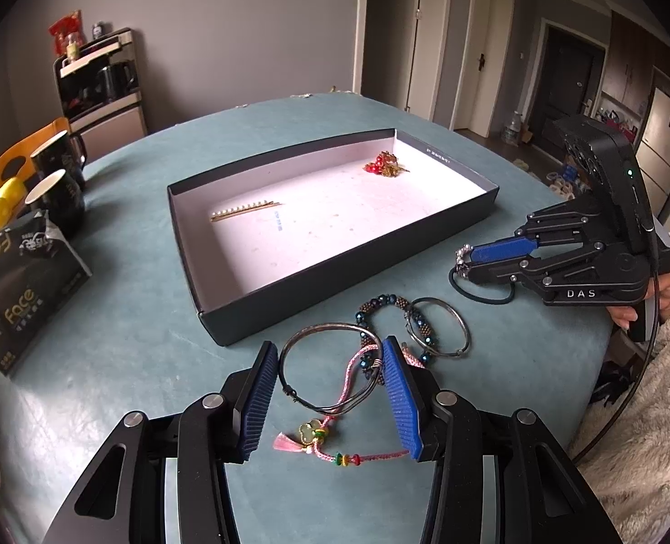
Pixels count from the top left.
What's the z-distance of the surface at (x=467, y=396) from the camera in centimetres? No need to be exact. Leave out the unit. 15
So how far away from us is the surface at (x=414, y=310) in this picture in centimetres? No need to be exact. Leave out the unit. 19
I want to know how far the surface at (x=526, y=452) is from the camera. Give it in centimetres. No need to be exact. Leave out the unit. 5
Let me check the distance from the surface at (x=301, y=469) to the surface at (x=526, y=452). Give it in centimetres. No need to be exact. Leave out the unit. 11
